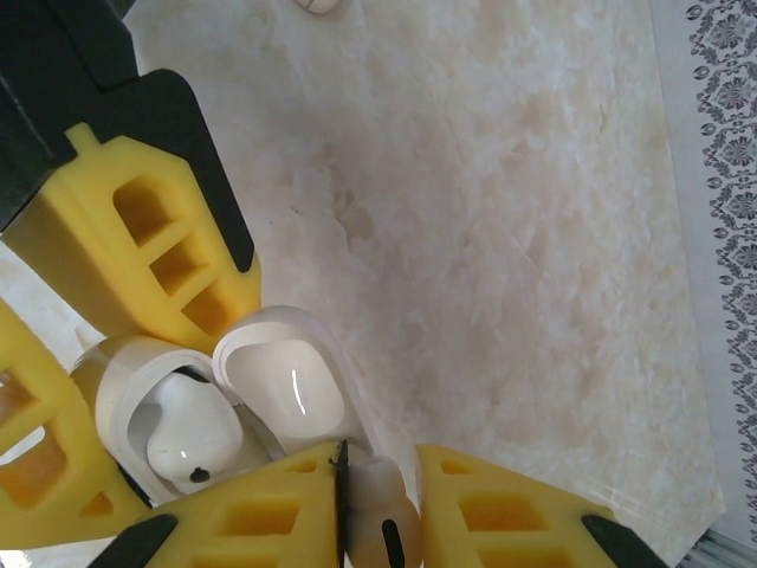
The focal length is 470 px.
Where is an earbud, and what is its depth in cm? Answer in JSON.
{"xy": [195, 440], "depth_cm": 7.4}
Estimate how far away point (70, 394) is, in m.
0.070
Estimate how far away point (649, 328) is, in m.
0.550
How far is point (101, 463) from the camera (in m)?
0.076
